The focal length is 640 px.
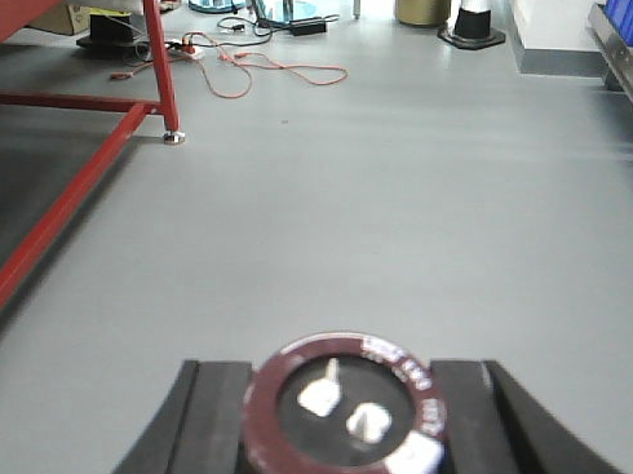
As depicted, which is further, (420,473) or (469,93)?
(469,93)

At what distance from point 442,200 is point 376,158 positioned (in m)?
0.315

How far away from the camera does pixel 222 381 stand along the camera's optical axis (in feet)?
0.381

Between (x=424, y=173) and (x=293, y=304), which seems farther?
(x=424, y=173)

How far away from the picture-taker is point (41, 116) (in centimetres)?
246.9

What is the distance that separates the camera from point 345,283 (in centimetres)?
170.6

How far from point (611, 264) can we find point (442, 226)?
1.552 feet

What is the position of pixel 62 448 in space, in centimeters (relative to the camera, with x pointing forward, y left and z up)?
(135.5, 52.3, -43.8)

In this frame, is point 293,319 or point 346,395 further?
point 293,319

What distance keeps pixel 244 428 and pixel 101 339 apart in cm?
158.7

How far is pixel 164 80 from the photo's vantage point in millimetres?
2166

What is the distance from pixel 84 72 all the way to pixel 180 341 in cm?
162.5

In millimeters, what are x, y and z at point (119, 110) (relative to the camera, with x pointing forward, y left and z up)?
(2263, 684, 442)

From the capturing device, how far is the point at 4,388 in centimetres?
148.1

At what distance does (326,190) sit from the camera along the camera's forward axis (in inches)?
80.45

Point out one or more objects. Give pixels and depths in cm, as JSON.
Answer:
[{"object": "cylindrical capacitor", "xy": [342, 421], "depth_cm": 9.9}]

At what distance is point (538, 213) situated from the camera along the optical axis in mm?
1930

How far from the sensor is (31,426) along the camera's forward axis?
1.399 metres
